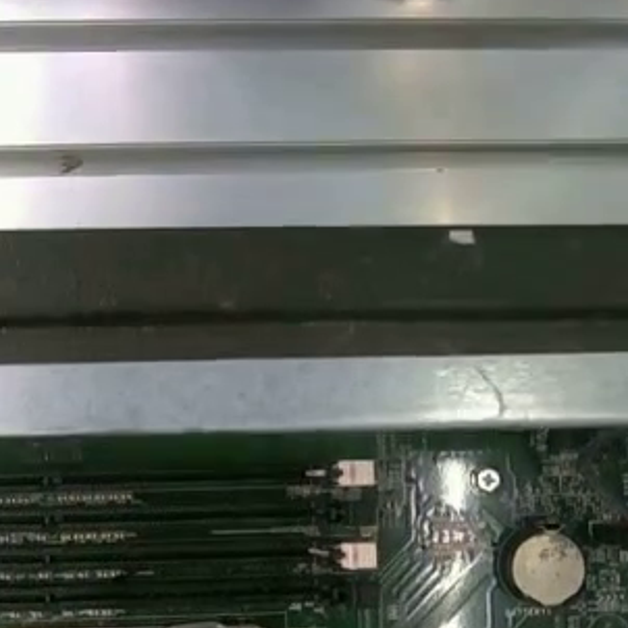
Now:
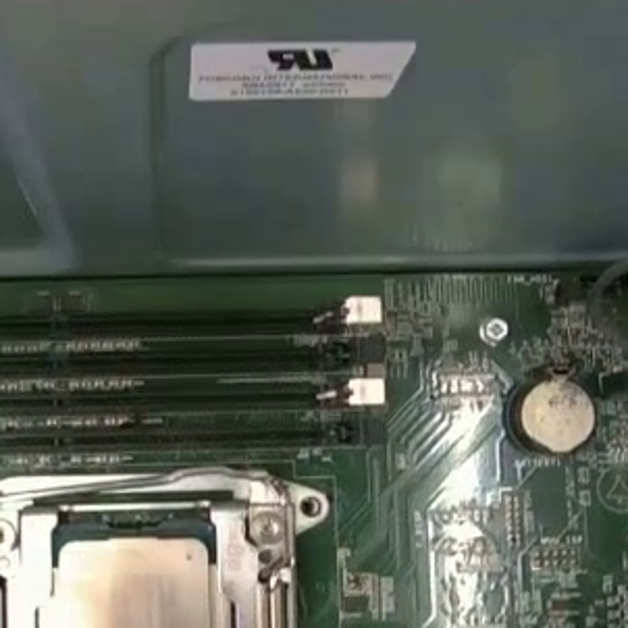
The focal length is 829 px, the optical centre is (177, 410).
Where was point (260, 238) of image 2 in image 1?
hidden
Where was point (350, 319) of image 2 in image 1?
[343, 481]
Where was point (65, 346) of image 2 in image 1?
[57, 498]
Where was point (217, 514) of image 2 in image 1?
out of view
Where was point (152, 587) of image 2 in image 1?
out of view
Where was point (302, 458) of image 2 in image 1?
[294, 610]
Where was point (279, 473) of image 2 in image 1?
[271, 626]
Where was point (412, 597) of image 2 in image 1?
out of view
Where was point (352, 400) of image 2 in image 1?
[345, 562]
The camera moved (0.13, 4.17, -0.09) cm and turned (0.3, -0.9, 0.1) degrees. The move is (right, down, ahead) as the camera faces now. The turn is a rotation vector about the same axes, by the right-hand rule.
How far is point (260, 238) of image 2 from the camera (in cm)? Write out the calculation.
In image 1: hidden, so can't triangulate
Depth ≈ 19.9 cm
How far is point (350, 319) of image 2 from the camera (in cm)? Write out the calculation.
In image 1: (343, 481)
Lens distortion: small
Without the rotation = (343, 481) rotated by (-0.3, 0.9, -0.1) degrees = (357, 485)
Shift in y = 485 - 319 = 166 px
Pixels from centre = 485 - 410 = 75 px
Depth = (focal length * move down - pixels from centre * move ahead) / shift = (829 * 4.17 - 75 * (-0.09)) / 166 = (3456.93 - (-6.75)) / 166 = 3463.68 / 166 = 20.9 cm
